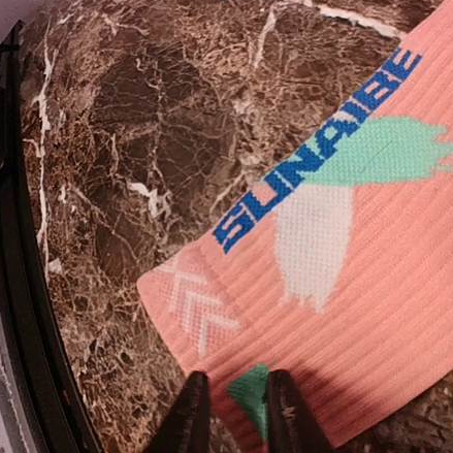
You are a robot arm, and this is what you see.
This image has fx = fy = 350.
For this frame, decide whether the end effector is aligned with the sock seen at (391, 243) to within 0.039 metres. (Y/N) -> N.
Distance the end effector must still advance to draw even with the sock seen at (391, 243)? Tell me briefly. -> 0.015 metres or so.
